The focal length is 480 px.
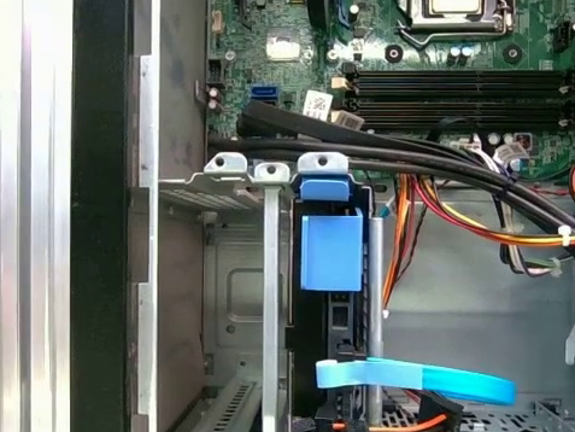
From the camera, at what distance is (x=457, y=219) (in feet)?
0.763

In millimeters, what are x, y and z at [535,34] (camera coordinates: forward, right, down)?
(304, 158, -115)

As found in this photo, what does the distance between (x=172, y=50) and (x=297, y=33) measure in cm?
9.6

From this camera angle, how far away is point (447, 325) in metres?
0.312

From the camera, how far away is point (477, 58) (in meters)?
0.306

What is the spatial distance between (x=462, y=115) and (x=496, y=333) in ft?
0.475

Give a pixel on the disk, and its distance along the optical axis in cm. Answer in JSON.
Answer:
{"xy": [332, 257], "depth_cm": 16.4}

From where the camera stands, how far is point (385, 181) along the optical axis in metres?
0.311

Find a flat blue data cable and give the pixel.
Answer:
(417, 381)

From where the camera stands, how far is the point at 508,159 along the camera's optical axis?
29.0 cm

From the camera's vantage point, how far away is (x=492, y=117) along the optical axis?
294mm

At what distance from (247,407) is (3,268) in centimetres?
20.9

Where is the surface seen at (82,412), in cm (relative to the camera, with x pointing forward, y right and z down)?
(15.2, -6.7, 6.4)

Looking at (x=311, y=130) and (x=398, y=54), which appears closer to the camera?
(x=311, y=130)

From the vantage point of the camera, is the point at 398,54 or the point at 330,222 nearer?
the point at 330,222

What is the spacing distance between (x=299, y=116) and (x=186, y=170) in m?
0.076

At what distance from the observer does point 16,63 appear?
1.136 feet

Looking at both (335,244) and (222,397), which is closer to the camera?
(335,244)

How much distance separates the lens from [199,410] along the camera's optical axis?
0.285 m
